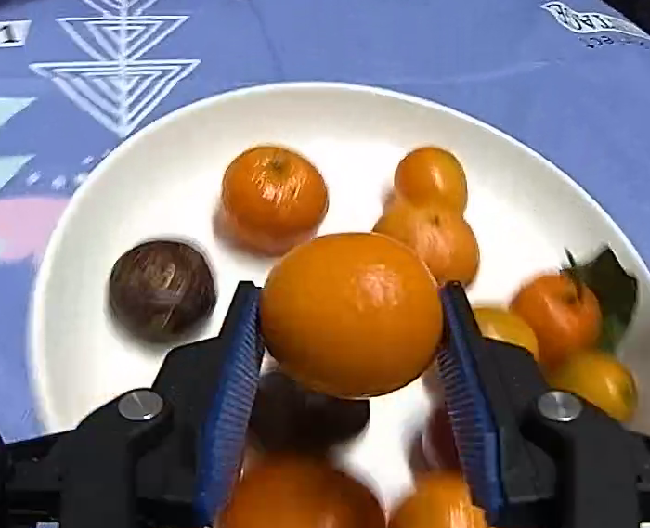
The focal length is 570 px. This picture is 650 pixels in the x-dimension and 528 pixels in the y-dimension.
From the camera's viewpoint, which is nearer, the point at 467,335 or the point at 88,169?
the point at 467,335

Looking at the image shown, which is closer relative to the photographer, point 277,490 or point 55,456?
point 55,456

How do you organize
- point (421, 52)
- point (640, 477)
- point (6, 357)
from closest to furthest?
point (640, 477)
point (6, 357)
point (421, 52)

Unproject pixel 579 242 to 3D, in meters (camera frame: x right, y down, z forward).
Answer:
(0.126, -0.007, 0.264)

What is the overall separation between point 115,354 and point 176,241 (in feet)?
0.16

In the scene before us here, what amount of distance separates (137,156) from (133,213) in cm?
2.5

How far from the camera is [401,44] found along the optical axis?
402mm

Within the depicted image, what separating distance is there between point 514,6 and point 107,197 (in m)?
0.44

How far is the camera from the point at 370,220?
26.9 cm

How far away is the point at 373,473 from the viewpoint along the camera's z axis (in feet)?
0.64

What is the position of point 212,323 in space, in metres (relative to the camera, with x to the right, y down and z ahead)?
(-0.043, 0.024, 0.218)

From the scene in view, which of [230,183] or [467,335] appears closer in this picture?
[467,335]

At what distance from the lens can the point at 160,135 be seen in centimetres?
23.7

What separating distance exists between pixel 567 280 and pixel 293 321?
15.9 centimetres

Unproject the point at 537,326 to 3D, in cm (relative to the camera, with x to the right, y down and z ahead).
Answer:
(8.3, 2.7, 21.5)

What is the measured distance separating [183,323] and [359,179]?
0.12m

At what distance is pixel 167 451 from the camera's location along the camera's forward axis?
3.09 inches

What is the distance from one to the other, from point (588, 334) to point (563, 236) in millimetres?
71

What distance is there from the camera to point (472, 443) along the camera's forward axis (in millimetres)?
86

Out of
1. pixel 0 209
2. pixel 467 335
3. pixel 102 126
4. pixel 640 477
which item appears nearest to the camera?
pixel 640 477

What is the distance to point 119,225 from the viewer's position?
0.713 feet

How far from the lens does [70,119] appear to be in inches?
11.18

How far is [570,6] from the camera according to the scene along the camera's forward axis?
51.8cm
